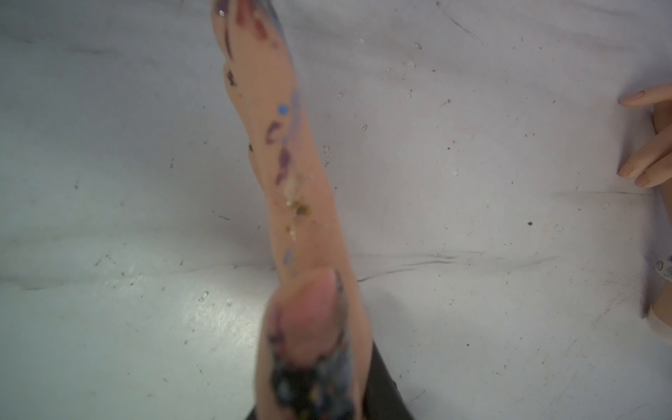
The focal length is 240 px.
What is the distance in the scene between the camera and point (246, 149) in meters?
0.121

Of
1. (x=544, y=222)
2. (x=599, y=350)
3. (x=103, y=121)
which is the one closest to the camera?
(x=103, y=121)

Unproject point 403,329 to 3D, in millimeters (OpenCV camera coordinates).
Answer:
(49, 77, 158)

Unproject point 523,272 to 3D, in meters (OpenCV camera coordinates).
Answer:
(0.149, 0.047, 0.182)

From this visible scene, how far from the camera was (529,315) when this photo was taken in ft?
0.619

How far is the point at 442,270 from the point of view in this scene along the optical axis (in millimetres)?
161

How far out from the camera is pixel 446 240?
159mm

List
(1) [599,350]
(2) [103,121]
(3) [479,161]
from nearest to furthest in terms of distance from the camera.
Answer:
(2) [103,121]
(3) [479,161]
(1) [599,350]

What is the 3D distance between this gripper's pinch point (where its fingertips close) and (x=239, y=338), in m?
0.064

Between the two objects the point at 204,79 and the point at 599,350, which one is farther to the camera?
the point at 599,350

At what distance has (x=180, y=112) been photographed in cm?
11.2

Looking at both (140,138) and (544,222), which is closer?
(140,138)

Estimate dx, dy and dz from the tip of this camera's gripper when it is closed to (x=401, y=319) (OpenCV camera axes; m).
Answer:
(0.047, 0.020, 0.062)

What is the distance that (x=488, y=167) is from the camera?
162 millimetres

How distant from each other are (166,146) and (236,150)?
0.031 metres

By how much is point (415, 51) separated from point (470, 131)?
59mm

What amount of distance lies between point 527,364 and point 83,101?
0.329 metres

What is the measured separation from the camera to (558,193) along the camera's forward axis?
18.2cm

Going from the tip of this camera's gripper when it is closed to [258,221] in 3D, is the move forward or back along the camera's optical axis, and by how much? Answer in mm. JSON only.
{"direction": "forward", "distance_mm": 31}

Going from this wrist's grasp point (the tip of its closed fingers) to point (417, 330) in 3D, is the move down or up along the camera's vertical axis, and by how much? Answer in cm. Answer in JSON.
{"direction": "down", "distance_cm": 2.8}

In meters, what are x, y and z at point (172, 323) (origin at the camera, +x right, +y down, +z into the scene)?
(-0.081, 0.056, 0.121)

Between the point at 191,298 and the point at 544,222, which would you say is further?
the point at 544,222

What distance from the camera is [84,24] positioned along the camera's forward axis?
0.100 meters

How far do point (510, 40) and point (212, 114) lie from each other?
19.2cm

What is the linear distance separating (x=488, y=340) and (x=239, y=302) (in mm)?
184

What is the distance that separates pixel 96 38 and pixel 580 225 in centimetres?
33.0

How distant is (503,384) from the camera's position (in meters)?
0.190
